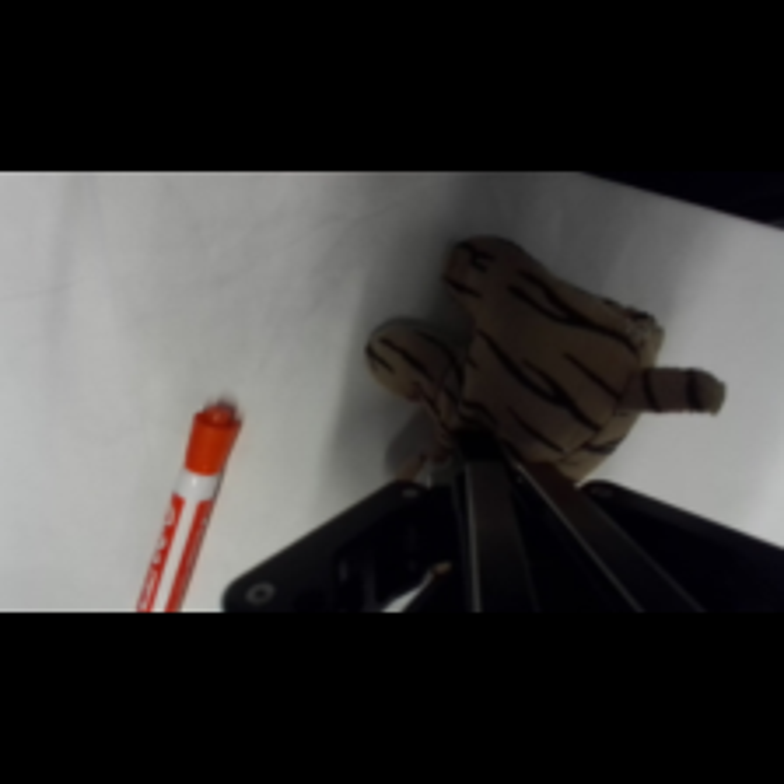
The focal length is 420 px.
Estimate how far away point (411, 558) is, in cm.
11.0
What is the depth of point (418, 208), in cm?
17.3
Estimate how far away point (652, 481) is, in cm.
20.2
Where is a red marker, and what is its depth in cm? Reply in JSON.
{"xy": [190, 509], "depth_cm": 18.5}
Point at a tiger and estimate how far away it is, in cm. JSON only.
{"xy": [526, 358], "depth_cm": 14.6}
